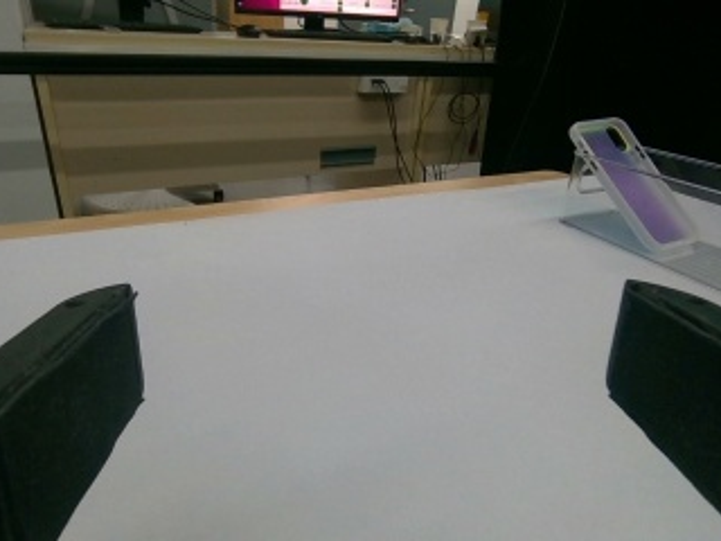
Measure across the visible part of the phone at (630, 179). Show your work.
Actual span: about 15.2 cm
Endpoints: (590, 120), (678, 249)
Span in pixels = sqrt((678 - 590)^2 + (249 - 120)^2) = 156 px
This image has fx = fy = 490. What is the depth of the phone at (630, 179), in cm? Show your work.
Depth = focal length * actual span / span in pixels = 490 * 15.2 / 156 = 47.7 cm
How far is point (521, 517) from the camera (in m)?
0.19
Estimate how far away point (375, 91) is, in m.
1.58
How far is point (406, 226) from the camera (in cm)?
46.9
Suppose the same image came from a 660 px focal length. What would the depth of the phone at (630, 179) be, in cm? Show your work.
Depth = focal length * actual span / span in pixels = 660 * 15.2 / 156 = 64.3 cm
